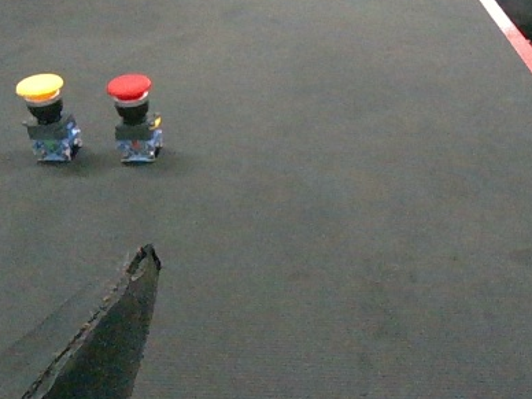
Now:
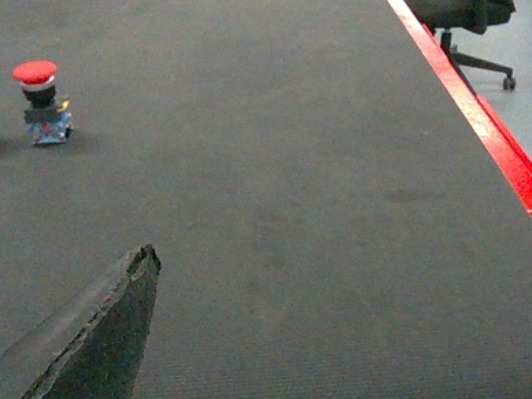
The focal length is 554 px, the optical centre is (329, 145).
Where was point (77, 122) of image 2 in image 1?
[167, 139]
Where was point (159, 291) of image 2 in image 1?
[259, 356]
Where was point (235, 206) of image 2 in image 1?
[339, 253]
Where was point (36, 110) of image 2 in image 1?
[127, 127]
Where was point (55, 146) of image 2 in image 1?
[144, 165]
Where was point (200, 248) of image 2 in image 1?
[303, 305]
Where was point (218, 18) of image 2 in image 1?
[309, 27]
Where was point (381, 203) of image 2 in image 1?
[507, 263]
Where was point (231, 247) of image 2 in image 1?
[337, 306]
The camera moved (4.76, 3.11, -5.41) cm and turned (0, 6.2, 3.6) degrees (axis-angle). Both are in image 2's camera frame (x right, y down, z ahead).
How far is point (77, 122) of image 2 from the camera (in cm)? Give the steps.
Match in image 1: (167, 139)
Lens distortion: small
With the camera's turn undone = (167, 139) rotated by (0, -6.2, -3.6) degrees = (100, 151)
Shift in y = 151 - 122 = 29 px
Pixels from centre = 151 - 145 = 6 px
Depth = (focal length * move down - pixels from centre * move ahead) / shift = (554 * 3.11 - 6 * (-5.41)) / 29 = (1722.94 - (-32.46)) / 29 = 1755.4 / 29 = 60.5 cm
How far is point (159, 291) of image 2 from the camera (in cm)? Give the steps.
Match in image 1: (259, 356)
Lens distortion: small
With the camera's turn undone = (259, 356) rotated by (0, -6.2, -3.6) degrees = (211, 366)
Shift in y = 366 - 291 = 75 px
Pixels from centre = 366 - 145 = 221 px
Depth = (focal length * move down - pixels from centre * move ahead) / shift = (554 * 3.11 - 221 * (-5.41)) / 75 = (1722.94 - (-1195.61)) / 75 = 2918.55 / 75 = 38.9 cm
